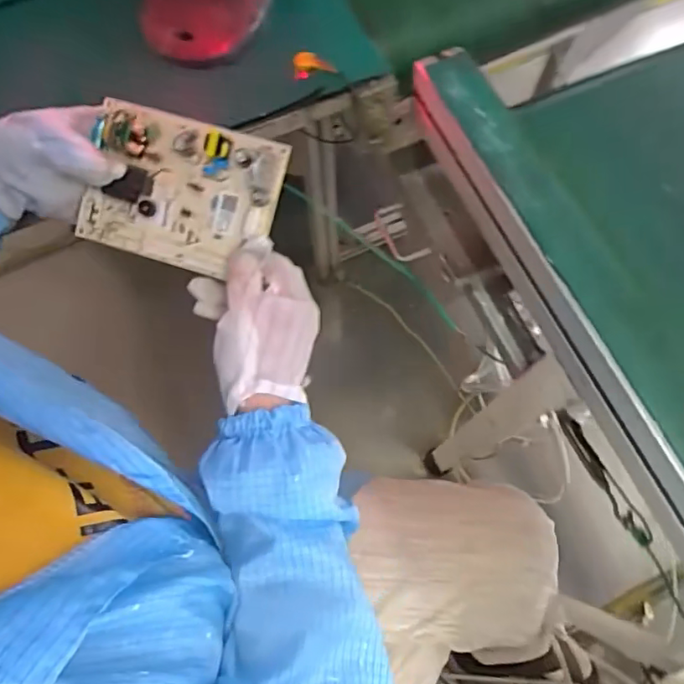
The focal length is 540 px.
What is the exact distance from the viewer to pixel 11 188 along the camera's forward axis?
0.391 metres

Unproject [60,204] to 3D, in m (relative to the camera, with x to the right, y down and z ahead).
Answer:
(-0.207, -0.101, 0.399)

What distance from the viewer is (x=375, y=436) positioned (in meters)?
1.158

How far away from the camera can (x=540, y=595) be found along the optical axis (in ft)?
1.791

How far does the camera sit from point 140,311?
1408mm

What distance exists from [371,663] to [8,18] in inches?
23.28

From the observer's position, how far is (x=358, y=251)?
1102mm

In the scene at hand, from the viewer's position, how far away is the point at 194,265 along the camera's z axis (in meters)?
0.389

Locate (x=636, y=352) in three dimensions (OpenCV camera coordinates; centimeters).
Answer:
(19.9, 0.7, 36.7)

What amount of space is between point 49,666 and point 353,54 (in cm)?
53.6

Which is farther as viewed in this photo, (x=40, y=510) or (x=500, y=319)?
(x=500, y=319)

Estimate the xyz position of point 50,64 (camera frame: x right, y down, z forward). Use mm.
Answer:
(-265, -252, 494)

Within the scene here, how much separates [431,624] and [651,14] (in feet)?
2.660

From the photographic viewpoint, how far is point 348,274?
1.207 meters

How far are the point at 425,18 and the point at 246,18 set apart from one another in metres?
0.168

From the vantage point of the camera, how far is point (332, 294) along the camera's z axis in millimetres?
1224

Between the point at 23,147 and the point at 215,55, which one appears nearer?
the point at 23,147

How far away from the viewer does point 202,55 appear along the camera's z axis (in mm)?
474

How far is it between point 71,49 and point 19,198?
0.614ft

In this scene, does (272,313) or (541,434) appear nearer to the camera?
(272,313)

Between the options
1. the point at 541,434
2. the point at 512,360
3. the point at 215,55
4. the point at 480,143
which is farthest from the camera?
the point at 541,434

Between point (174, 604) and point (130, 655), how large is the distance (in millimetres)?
26

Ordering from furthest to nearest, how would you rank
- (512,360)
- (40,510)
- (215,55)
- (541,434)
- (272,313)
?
(541,434)
(512,360)
(215,55)
(272,313)
(40,510)
